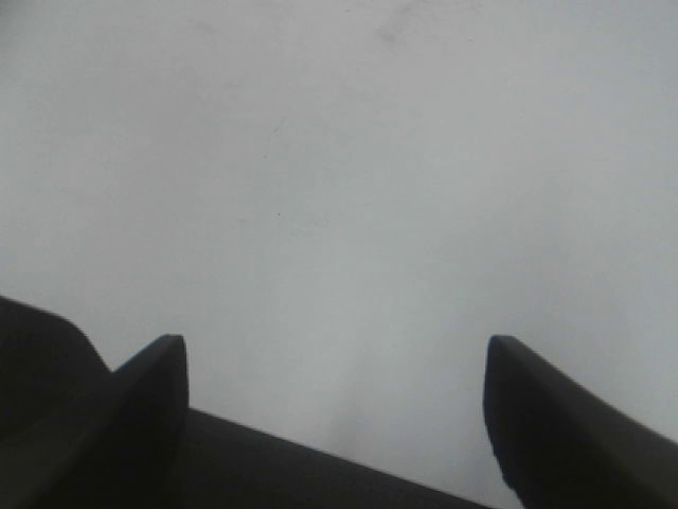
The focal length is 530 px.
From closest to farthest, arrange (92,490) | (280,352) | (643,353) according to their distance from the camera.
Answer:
(92,490) → (280,352) → (643,353)

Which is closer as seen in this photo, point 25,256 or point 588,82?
point 25,256

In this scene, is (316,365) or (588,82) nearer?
(316,365)

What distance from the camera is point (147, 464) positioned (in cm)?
9.3

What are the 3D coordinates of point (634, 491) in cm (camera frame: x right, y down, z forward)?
(3.7, 3.2, 6.6)

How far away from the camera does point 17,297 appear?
310 mm

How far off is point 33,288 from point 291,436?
173 millimetres

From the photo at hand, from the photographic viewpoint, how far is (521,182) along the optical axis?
38.4cm

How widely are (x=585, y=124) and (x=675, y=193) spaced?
3.28 inches

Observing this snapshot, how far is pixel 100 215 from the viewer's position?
0.332 m

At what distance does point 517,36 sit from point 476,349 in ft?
0.847

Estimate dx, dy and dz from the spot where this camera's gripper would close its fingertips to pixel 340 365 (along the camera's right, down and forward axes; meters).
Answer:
(0.001, 0.048, 0.199)

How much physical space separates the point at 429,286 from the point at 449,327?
0.028m

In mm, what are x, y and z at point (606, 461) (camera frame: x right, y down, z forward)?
(36, 31, 73)

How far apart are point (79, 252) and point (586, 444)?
0.312 metres

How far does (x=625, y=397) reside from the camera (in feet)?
1.111

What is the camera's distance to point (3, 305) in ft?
1.002

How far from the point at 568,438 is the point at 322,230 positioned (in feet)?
0.889

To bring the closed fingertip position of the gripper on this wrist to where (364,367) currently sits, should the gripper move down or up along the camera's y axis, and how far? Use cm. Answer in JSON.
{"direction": "down", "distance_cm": 4.9}

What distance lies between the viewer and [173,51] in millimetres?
379

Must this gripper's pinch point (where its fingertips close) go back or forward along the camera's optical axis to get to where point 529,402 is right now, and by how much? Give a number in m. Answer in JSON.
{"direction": "back", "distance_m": 0.022}

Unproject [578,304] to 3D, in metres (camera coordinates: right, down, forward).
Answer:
(0.161, 0.047, 0.357)

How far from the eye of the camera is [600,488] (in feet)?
0.245

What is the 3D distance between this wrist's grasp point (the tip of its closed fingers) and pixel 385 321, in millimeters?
216

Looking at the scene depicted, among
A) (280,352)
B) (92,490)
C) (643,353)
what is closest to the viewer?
(92,490)

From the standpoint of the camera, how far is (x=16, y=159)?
0.336 m

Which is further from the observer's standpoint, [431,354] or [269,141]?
[269,141]
